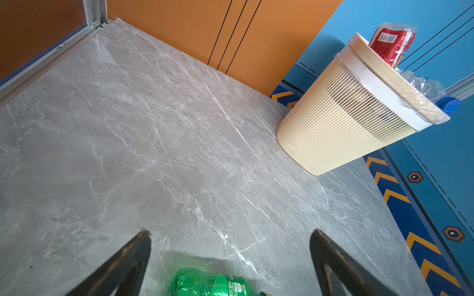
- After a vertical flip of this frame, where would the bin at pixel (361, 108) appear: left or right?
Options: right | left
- right
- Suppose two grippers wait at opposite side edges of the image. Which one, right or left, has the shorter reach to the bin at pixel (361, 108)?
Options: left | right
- right
